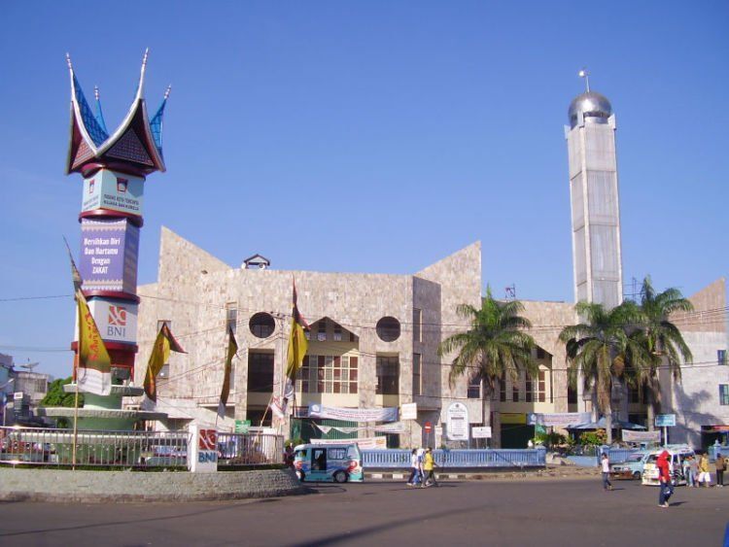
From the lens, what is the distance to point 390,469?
118ft

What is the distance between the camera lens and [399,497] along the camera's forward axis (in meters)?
22.6

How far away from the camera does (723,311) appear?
183 feet

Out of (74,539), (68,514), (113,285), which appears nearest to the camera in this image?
(74,539)

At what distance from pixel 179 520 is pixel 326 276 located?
3266 cm

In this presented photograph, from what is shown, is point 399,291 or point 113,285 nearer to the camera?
point 113,285

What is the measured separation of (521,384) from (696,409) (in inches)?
454

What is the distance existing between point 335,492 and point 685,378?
3640cm

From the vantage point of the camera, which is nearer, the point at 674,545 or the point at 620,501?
the point at 674,545

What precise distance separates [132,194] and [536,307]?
3506 cm

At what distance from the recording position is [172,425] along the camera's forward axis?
50469 millimetres

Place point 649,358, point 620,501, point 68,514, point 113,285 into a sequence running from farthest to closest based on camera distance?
point 649,358 > point 113,285 > point 620,501 > point 68,514

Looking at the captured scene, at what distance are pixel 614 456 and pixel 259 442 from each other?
22519 millimetres

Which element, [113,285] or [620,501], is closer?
[620,501]

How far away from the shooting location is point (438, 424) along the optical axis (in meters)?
49.9

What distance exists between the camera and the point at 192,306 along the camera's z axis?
166 feet

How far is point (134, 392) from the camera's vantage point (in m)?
25.0

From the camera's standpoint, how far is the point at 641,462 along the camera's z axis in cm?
3319

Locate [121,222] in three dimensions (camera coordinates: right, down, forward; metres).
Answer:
(-7.91, -1.65, 26.19)

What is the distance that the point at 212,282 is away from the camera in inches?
1934

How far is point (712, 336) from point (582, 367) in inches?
469

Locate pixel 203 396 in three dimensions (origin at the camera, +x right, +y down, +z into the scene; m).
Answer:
(-9.62, 7.38, 48.00)

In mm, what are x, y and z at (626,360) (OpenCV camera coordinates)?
(15922, 5317, 48781)
